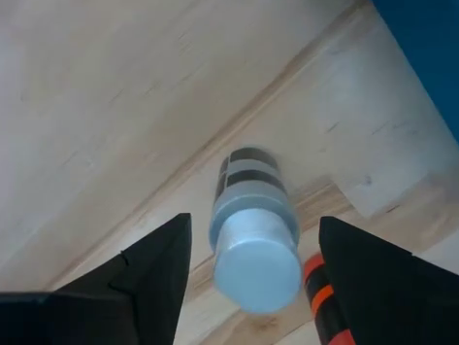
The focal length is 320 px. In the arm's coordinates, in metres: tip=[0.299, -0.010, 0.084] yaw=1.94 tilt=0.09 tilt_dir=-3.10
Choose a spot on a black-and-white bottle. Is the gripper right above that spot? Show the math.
Black-and-white bottle: at (252, 228)
Spot straight below the gripper: (256, 228)
Offset right in the image: about -0.003 m
Offset up in the image: about 0.006 m
Image right, in the arm's axes = (cos(yaw), sin(yaw)) = (cos(1.94), sin(1.94)) = (-0.361, 0.933)
Image up, in the arm's axes = (-sin(yaw), cos(yaw)) = (-0.933, -0.361)
Move = offset right * image right + offset up * image up = -0.003 * (-0.361, 0.933) + 0.006 * (-0.933, -0.361) = (-0.005, -0.005) m
New position = tip + move = (0.299, -0.010) + (-0.005, -0.005) = (0.294, -0.015) m
Distance to move = sqrt((-0.005)^2 + (-0.005)^2) = 0.007 m
Lined up (within 0.02 m)? 0.007 < 0.02, so yes
